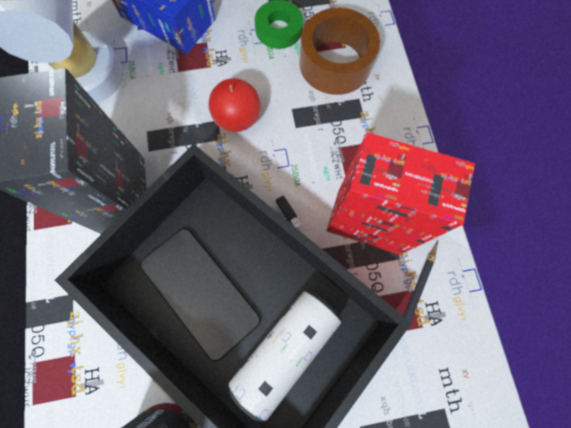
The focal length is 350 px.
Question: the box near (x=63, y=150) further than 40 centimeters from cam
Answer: no

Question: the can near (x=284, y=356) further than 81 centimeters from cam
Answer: no

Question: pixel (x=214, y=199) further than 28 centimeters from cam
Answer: yes

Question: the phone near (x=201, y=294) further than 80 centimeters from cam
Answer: no

